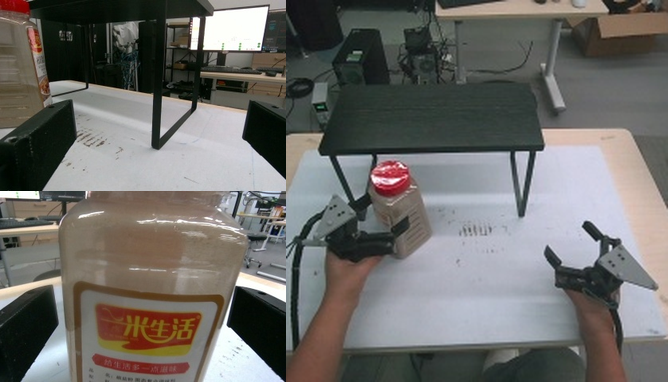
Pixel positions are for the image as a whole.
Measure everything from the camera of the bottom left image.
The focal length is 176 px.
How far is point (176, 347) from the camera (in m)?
0.068
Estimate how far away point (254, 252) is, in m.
3.644
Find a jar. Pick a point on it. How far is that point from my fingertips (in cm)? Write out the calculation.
Where the fingertips would meet: pixel (140, 294), depth ≈ 11.2 cm
Jar: pixel (147, 288), depth ≈ 5.8 cm
Forward = object depth − fingertip depth = 5.8 − 11.2 = -5.4 cm
Right of the fingertips ≈ -0.3 cm
Down from the fingertips ≈ -0.5 cm
Straight-line distance = √(forward² + right² + down²) = √((-5.4)² + (-0.3)² + (-0.5)²) = 5.4 cm
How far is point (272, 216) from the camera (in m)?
3.461
